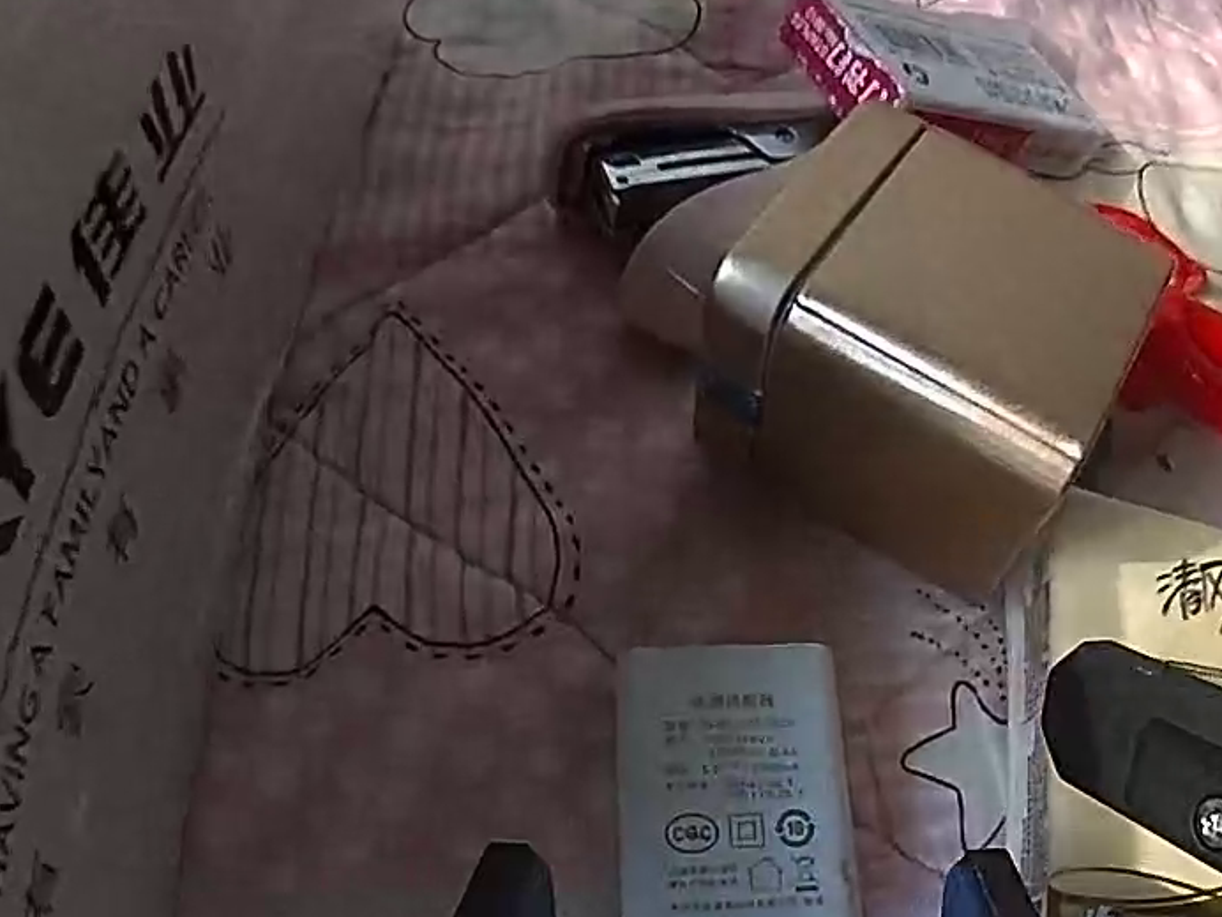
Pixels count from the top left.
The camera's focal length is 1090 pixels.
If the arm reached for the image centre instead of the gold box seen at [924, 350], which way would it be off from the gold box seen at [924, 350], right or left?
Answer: Left
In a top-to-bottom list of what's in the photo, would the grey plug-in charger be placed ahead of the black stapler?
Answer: No
